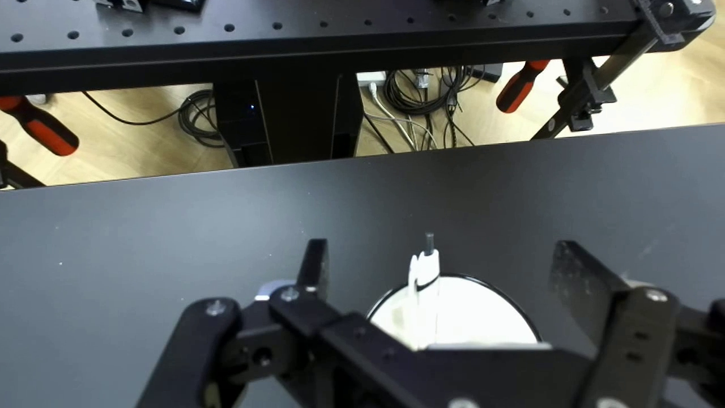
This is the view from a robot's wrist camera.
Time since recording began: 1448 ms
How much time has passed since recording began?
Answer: 1448 ms
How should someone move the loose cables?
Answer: Gently, without tugging the plugs
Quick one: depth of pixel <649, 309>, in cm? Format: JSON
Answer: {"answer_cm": 10.8}
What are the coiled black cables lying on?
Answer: The pale wood-look floor
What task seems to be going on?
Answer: The gripper seems to be working with a white, dark-rimmed round object on the table.
